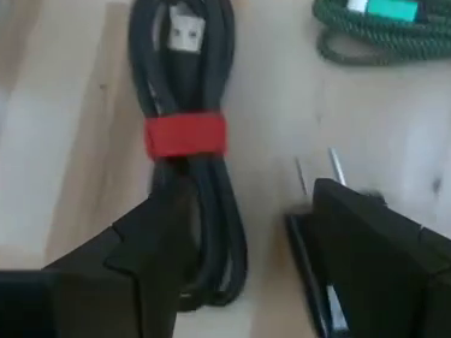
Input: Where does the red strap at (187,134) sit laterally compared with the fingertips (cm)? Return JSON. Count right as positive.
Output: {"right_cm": -2.0}
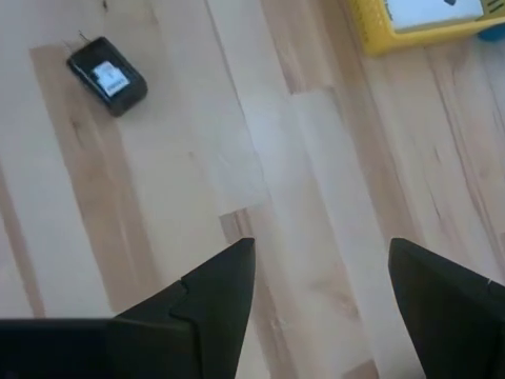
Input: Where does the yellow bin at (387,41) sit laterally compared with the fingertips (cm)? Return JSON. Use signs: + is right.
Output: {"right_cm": 6.6}
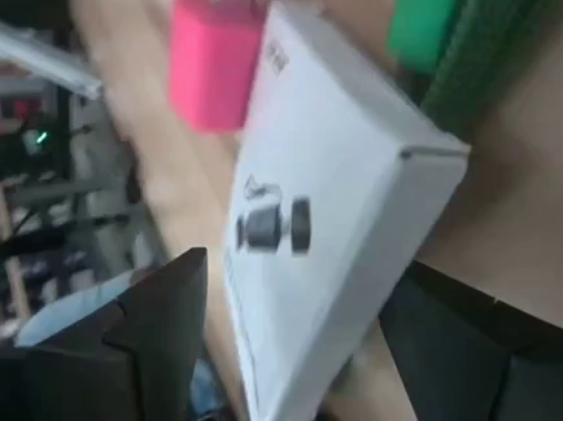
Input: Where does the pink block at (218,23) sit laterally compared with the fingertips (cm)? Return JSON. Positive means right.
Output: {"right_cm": -2.0}
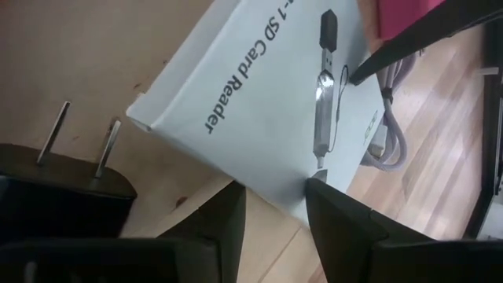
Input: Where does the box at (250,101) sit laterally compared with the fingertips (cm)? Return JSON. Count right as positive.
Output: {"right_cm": -1.1}
